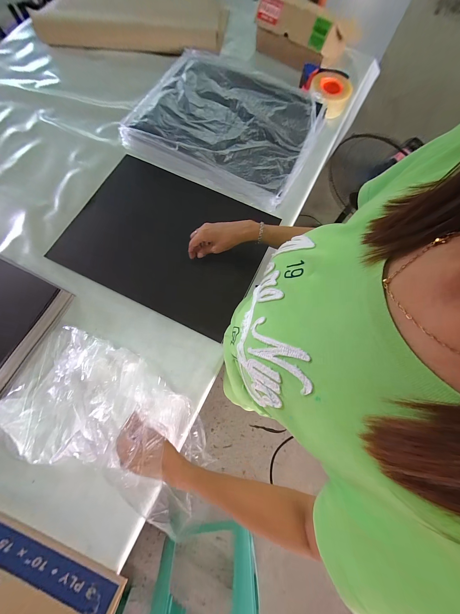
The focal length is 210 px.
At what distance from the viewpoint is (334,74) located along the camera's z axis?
0.73m

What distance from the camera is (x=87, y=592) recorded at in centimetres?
35.7

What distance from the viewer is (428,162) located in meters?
0.19

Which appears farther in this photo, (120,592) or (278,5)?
(278,5)

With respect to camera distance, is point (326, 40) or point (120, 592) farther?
point (326, 40)

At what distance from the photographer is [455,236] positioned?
0.13 metres

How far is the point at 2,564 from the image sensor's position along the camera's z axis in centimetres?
34.7

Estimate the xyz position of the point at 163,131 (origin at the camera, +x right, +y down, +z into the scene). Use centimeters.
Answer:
(-19.3, -51.0, 62.1)

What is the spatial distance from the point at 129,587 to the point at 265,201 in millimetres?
1844

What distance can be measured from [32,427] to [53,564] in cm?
23.5

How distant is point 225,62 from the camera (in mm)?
707

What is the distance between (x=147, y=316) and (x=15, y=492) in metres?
0.42

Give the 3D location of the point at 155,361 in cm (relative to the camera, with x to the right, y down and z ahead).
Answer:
(-17.1, 12.5, 49.4)

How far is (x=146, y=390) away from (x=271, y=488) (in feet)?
0.96

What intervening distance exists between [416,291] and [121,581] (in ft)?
2.16

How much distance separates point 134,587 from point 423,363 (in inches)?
69.22

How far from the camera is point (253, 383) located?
0.25m

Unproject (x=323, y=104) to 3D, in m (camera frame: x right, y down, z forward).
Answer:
(0.299, -0.647, 0.681)

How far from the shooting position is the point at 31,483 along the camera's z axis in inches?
16.95

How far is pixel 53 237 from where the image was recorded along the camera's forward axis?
22.70 inches

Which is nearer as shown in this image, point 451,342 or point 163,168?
point 451,342

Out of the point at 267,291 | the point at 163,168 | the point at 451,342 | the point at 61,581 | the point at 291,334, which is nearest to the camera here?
the point at 451,342

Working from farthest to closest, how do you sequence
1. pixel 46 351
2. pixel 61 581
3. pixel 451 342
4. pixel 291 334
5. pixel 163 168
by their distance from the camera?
pixel 163 168 → pixel 46 351 → pixel 61 581 → pixel 291 334 → pixel 451 342
